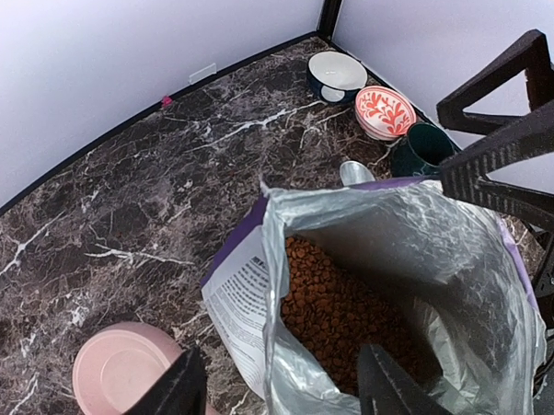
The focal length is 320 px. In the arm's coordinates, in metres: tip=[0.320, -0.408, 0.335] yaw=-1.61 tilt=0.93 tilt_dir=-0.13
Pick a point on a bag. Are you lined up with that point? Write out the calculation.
Bag: at (442, 251)
Going straight down, the gripper lands at: (259, 357)
Gap right in the image ≈ 0.106 m
Gap up in the image ≈ 0.056 m
Image right, in the arm's axes = (cos(yaw), sin(yaw)) = (cos(-1.61), sin(-1.61)) = (-0.039, -0.999)
Image up, in the arm's axes = (-sin(yaw), cos(yaw)) = (0.999, -0.039)
Move = gap right * image right + gap up * image up = 0.106 * (-0.039, -0.999) + 0.056 * (0.999, -0.039) = (0.052, -0.108) m
Goal = tip + move = (0.320, -0.408) + (0.052, -0.108) = (0.372, -0.516) m
Distance to move = sqrt(0.052^2 + (-0.108)^2) = 0.120 m
Lined up (within 0.02 m)? 0.120 >= 0.02, so no
